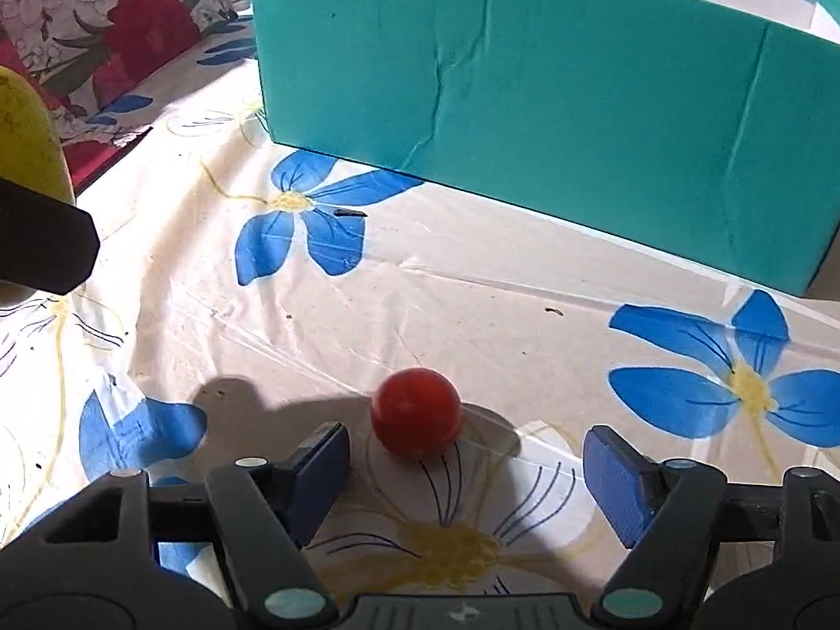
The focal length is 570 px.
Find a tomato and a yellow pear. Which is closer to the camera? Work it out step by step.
Tomato: pixel (415, 405), depth ≈ 15.4 cm
Yellow pear: pixel (1, 110), depth ≈ 8.8 cm
Depths: 8.8 < 15.4
Closer to the camera: yellow pear
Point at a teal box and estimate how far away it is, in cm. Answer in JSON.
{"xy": [684, 100], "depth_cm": 19.1}
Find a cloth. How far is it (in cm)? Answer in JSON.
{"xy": [262, 280], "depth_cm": 21.6}
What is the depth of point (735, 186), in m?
0.203
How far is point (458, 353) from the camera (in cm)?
19.4
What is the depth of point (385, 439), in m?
0.155
